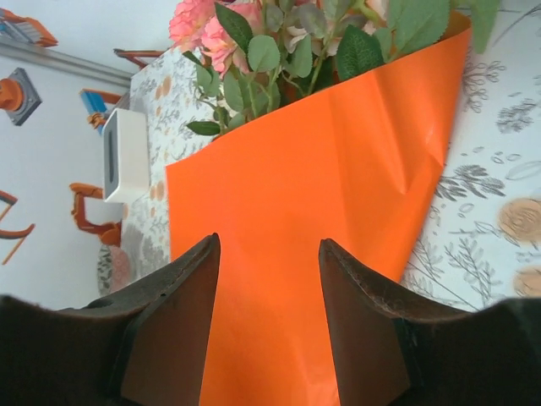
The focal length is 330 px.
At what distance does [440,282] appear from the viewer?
24.0 cm

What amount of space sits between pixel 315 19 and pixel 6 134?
2.483 ft

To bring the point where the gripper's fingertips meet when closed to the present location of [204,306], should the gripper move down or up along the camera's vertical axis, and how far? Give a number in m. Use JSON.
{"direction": "down", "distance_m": 0.018}

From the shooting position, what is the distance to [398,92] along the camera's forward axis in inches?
8.55

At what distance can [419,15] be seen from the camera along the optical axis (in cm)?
21.5

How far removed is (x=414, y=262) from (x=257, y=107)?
198 millimetres

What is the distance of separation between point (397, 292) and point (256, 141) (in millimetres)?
233

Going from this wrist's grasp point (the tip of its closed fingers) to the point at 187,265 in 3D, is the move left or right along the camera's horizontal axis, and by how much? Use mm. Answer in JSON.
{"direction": "left", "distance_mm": 26}

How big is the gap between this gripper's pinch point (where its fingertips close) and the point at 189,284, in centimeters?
5.8

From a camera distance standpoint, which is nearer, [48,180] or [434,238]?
[434,238]

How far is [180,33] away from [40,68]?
0.575 meters

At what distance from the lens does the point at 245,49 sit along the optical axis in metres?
0.289

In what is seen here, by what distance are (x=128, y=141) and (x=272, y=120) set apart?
0.489 m

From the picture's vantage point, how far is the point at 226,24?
0.932 feet

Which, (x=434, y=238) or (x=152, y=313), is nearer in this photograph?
(x=152, y=313)

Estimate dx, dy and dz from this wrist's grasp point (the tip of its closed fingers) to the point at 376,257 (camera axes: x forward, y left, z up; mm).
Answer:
(93, -78, -22)

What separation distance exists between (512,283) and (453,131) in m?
0.109

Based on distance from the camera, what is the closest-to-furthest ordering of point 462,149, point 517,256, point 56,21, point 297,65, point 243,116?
point 517,256 < point 462,149 < point 297,65 < point 243,116 < point 56,21

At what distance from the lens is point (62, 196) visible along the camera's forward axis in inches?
31.00

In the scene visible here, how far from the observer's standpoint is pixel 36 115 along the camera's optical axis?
74.5cm

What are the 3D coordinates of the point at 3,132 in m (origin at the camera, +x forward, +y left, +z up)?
(0.709, 0.578, 0.149)

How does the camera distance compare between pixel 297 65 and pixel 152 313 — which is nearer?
pixel 152 313

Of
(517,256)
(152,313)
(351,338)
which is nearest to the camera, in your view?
(152,313)

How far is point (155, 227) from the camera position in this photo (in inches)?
25.52

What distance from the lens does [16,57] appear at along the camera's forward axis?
706 millimetres

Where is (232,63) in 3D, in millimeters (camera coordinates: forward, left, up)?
(310, 38, 129)

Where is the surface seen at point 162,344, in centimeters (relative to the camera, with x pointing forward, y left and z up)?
(7.3, 2.4, -3.2)
